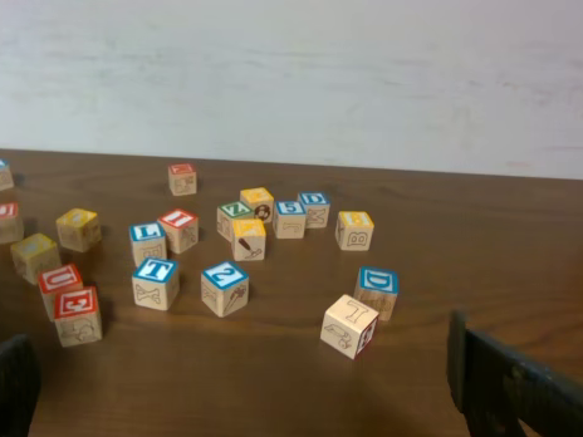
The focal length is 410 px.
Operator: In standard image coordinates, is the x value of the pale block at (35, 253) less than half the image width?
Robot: Yes
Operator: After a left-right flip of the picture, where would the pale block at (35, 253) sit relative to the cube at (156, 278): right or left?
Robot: Right
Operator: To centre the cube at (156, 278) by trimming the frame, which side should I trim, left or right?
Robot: Right
